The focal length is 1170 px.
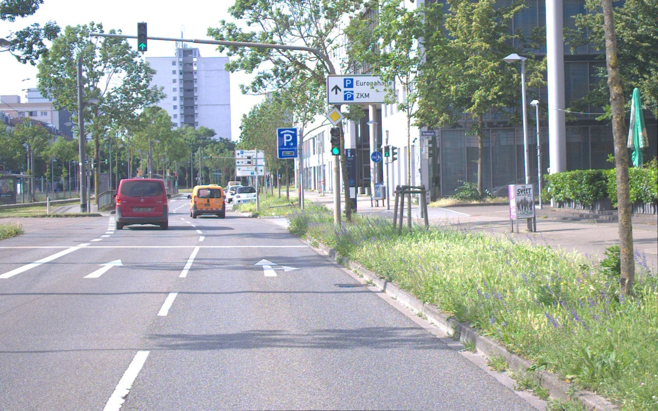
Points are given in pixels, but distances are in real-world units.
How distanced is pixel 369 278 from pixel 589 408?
486 inches

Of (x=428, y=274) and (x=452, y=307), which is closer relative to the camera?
(x=452, y=307)

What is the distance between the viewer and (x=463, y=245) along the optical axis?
20.1 m

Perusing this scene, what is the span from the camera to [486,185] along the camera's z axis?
59354 millimetres

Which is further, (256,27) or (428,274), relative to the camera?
(256,27)

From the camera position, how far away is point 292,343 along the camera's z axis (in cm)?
1157

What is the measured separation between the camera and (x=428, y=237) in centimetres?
2282

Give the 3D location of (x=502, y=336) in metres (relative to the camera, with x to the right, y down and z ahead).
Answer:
(1.52, 1.16, 10.14)

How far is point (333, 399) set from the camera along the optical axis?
8.48 metres

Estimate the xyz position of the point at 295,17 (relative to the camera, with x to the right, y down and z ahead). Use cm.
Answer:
(-102, -595, 3816)

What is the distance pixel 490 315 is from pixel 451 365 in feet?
3.88

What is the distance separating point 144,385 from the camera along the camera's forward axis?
9117 millimetres

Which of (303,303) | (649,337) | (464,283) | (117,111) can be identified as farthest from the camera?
(117,111)

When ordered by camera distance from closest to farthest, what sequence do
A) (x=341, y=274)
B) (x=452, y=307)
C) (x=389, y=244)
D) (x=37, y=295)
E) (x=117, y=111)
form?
(x=452, y=307), (x=37, y=295), (x=341, y=274), (x=389, y=244), (x=117, y=111)

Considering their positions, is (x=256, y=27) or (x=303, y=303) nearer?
(x=303, y=303)

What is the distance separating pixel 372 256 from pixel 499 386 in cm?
1245

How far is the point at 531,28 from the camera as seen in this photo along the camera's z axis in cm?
6256

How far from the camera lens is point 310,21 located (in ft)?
113

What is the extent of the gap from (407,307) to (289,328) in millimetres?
2799

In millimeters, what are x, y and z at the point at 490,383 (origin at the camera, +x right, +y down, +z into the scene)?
(1294, 1425, 9273)

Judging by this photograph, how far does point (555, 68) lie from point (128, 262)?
115 ft

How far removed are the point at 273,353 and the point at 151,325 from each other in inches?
103

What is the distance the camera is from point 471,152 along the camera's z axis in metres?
62.3
